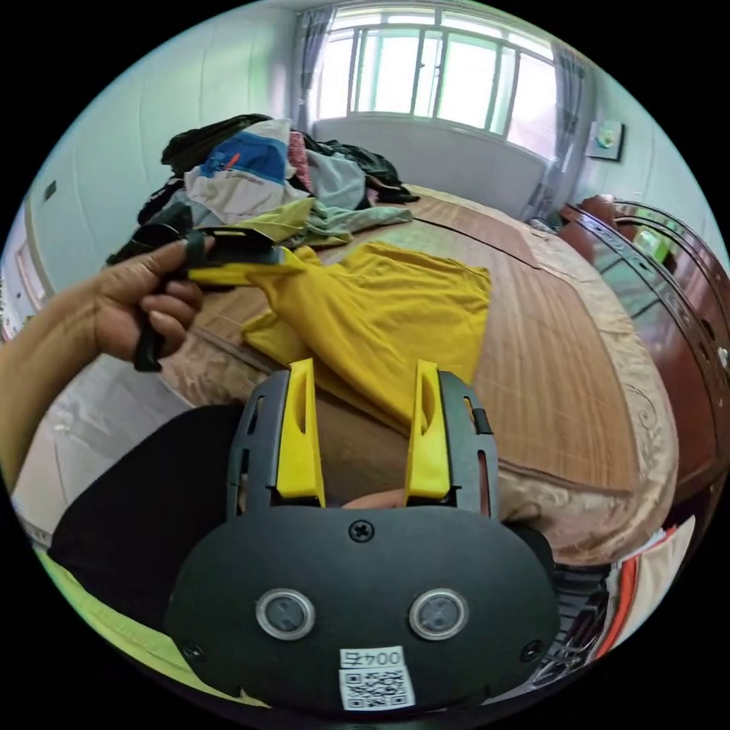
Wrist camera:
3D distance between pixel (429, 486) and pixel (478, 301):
43.0 cm.
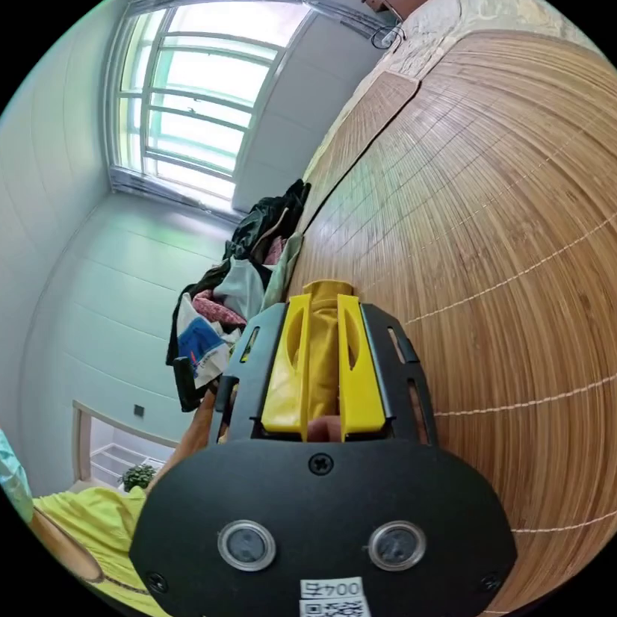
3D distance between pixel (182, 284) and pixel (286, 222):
208.4 cm.
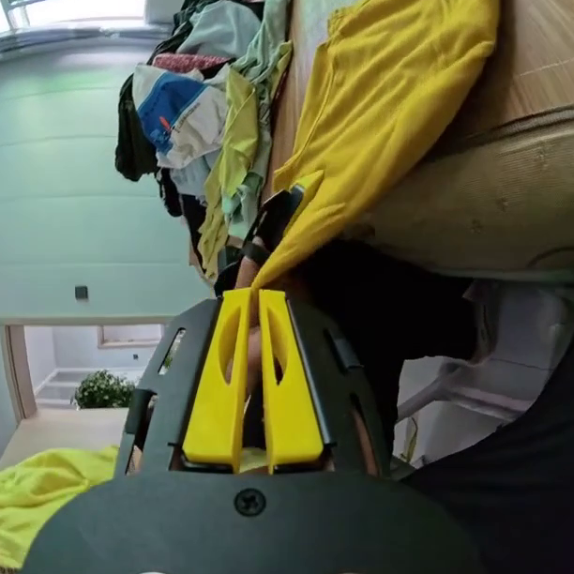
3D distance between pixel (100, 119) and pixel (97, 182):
67.8 cm.
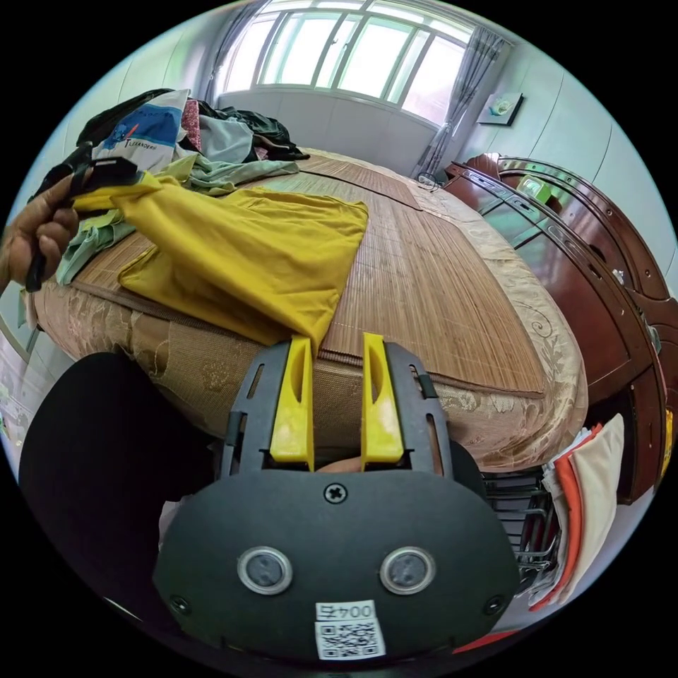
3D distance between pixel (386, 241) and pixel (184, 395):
49.8 cm.
